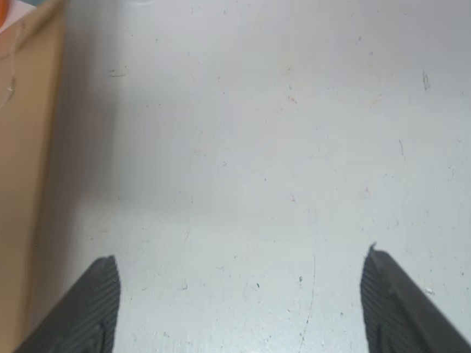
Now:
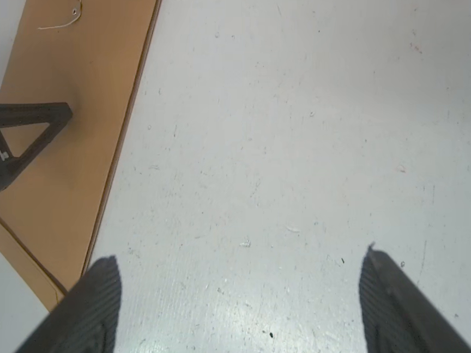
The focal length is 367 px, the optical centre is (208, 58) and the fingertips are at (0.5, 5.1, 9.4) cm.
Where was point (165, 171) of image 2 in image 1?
[112, 233]
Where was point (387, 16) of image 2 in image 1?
[270, 75]
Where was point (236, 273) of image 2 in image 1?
[177, 315]
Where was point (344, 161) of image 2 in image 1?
[251, 199]
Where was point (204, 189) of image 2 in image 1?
[146, 243]
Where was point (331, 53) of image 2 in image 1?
[234, 110]
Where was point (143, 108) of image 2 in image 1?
[92, 176]
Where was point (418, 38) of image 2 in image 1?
[293, 91]
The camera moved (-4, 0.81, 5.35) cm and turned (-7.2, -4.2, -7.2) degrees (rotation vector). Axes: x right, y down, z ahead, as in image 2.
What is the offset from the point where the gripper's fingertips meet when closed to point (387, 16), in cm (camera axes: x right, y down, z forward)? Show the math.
Match in image 1: (270, 75)
Lens distortion: small
Corrected for the turn = (270, 75) rotated by (7.2, 4.2, 7.2) degrees = (298, 38)
Disparity in x = 298 − 387 = -89 px
Pixels from centre = 298 − 208 = 90 px
Depth = (focal length × move right − pixels from centre × move ahead) ÷ disparity = (367 × (-4) − 90 × 5.35) ÷ (-89) = (-1468 − 481.5) ÷ (-89) = -1949.5 ÷ (-89) = 21.9 cm
Right of the camera = (x − centre x) × depth ÷ focal length = (387 − 208) × 21.9 ÷ 367 = 10.7 cm
Down from the camera = (y − centre y) × depth ÷ focal length = (16 − 58) × 21.9 ÷ 367 = -2.5 cm
From the fingertips = (right, down, depth) − fingertips = (10.7, -2.5, 21.9) − (0.5, 5.1, 9.4) = (10.2, -7.6, 12.5) cm
Between the fingers? no
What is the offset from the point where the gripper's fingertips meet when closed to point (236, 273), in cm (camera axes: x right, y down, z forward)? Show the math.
Match in image 1: (177, 315)
Lens distortion: small
Corrected for the turn = (177, 315) rotated by (7.2, 4.2, 7.2) degrees = (179, 247)
Disparity in x = 179 − 236 = -57 px
Pixels from centre = 179 − 208 = -29 px
Depth = (focal length × move right − pixels from centre × move ahead) ÷ disparity = (367 × (-4) − (-29) × 5.35) ÷ (-57) = (-1468 − (-155.15)) ÷ (-57) = -1312.85 ÷ (-57) = 23.0 cm
Right of the camera ≈ 1.7 cm
Down from the camera ≈ 12.6 cm
From the fingertips = (right, down, depth) − fingertips = (1.7, 12.6, 23.0) − (0.5, 5.1, 9.4) = (1.2, 7.5, 13.6) cm
Between the fingers? no
